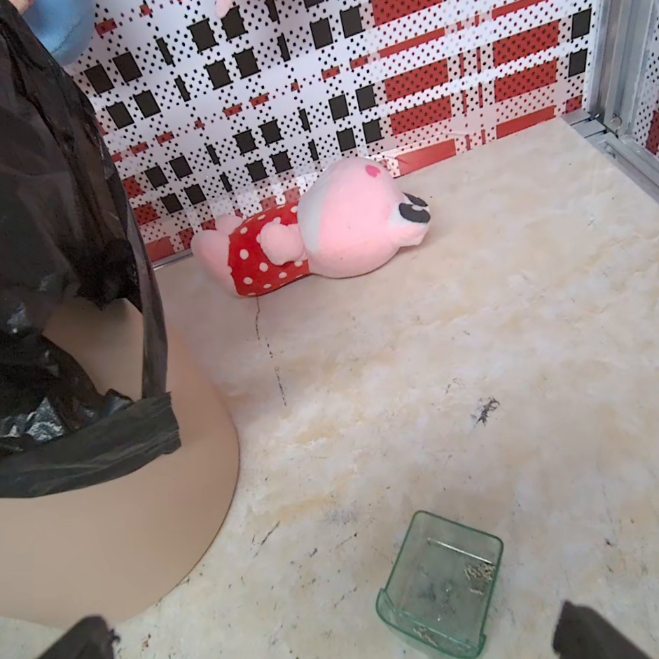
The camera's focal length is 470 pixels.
Side to side, the width of the translucent green tray at (435, 595) is about 0.057 m.
